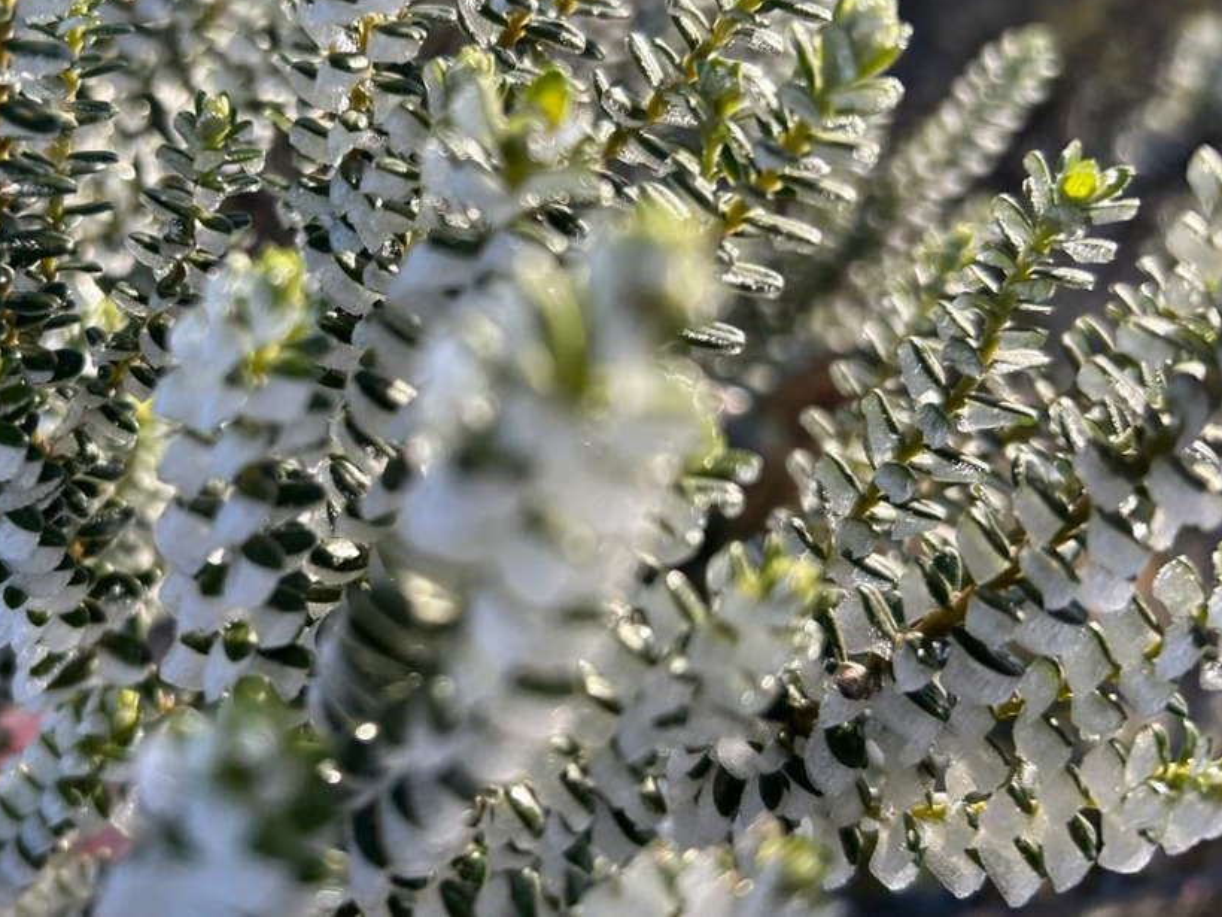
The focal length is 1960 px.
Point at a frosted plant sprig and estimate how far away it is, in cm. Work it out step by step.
Location: (510, 541)
Edge pixels: (365, 901), (650, 208)
Size in the image = √((650 − 365)² + (901 − 208)²) = 749 px
Real size ≈ 5.5 cm
Depth = focal length × real size / size in the image = 1960 × 5.5 / 749 = 14.4 cm
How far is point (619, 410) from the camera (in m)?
0.138
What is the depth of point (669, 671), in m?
0.182
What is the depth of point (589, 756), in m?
0.194
